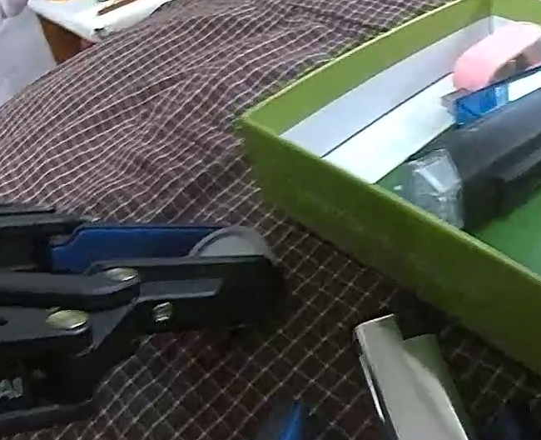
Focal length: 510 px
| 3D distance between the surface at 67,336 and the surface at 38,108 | 10.9 inches |
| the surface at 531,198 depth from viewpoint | 5.9 inches |
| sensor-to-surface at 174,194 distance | 8.0 inches |
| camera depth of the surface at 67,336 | 3.2 inches |
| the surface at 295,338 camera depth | 5.6 inches |
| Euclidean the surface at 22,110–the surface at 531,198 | 12.6 inches |
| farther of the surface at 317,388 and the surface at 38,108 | The surface at 38,108 |
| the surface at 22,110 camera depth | 12.7 inches |
